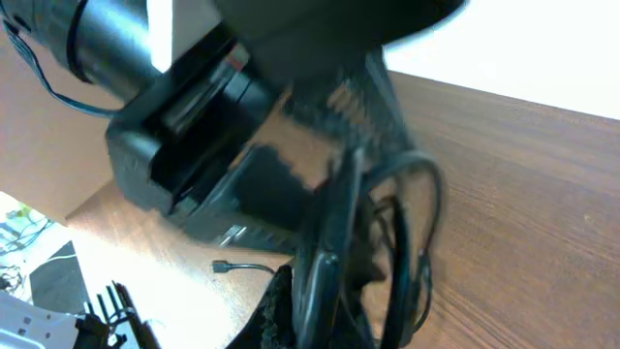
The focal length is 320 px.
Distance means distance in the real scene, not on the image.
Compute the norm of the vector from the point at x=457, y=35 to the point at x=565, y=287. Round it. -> 0.45m
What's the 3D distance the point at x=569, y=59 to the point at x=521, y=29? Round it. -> 0.08m
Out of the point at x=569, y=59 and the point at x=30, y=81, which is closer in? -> the point at x=569, y=59
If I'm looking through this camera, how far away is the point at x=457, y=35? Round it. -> 0.58m
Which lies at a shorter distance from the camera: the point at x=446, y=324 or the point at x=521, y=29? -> the point at x=446, y=324
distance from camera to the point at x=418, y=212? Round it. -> 0.50m
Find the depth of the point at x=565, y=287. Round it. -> 0.37m
